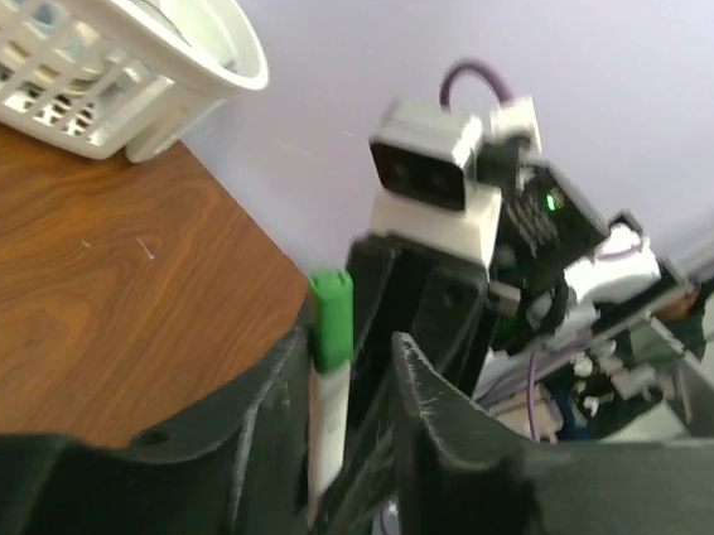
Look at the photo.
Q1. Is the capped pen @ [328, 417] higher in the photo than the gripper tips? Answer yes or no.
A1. No

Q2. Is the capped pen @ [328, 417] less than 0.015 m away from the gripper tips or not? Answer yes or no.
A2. No

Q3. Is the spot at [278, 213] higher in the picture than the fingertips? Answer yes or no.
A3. Yes

